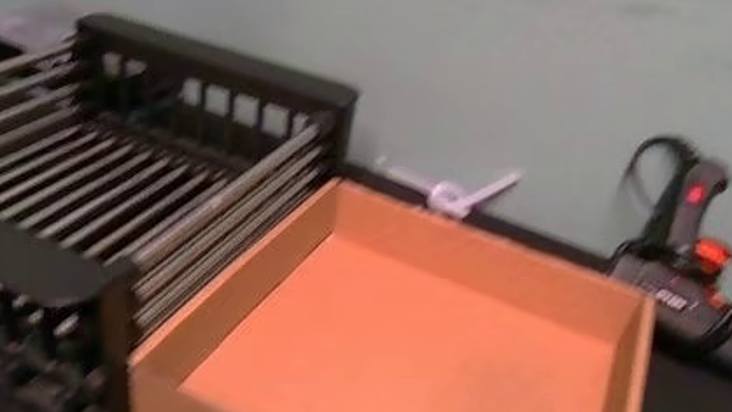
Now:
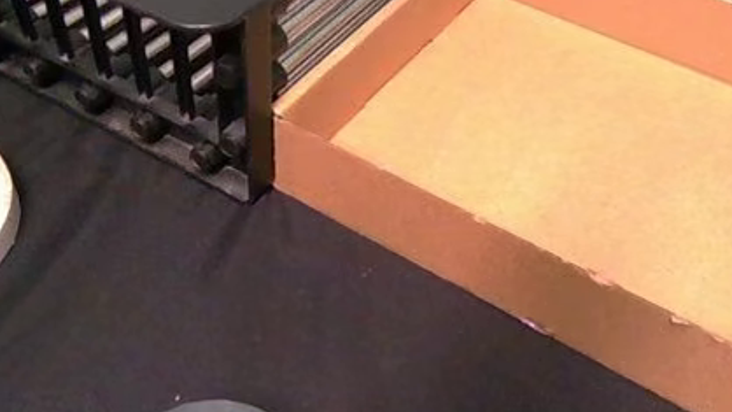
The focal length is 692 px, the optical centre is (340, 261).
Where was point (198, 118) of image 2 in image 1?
[62, 365]
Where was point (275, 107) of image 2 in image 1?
[130, 360]
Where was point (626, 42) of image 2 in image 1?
[446, 279]
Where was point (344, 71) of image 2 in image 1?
[197, 319]
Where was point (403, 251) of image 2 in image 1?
out of view
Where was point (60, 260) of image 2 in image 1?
out of view
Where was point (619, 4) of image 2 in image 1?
[436, 249]
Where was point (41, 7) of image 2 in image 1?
out of view
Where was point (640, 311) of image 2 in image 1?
out of view
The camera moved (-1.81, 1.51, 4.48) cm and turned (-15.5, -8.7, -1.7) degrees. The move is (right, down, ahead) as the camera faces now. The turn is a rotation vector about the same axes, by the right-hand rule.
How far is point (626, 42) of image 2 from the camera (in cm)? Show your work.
Same point in image 1: (446, 279)
Lens distortion: small
With the camera's turn undone = (446, 279) rotated by (15.5, 8.7, 1.7) degrees = (565, 90)
Shift in x = 565 - 626 = -61 px
Pixels from centre = 565 - 340 = 225 px
Depth = (focal length * move right - pixels from centre * move ahead) / shift = (692 * (-1.81) - 225 * 4.48) / (-61) = (-1252.52 - 1008) / (-61) = -2260.52 / (-61) = 37.1 cm
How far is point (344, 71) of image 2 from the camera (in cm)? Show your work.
Same point in image 1: (197, 319)
Lens distortion: small
With the camera's turn undone = (197, 319) rotated by (15.5, 8.7, 1.7) degrees = (304, 128)
Shift in y = 128 - 71 = 57 px
Pixels from centre = 128 - 261 = -133 px
Depth = (focal length * move down - pixels from centre * move ahead) / shift = (692 * 1.51 - (-133) * 4.48) / 57 = (1044.92 - (-595.84)) / 57 = 1640.76 / 57 = 28.8 cm
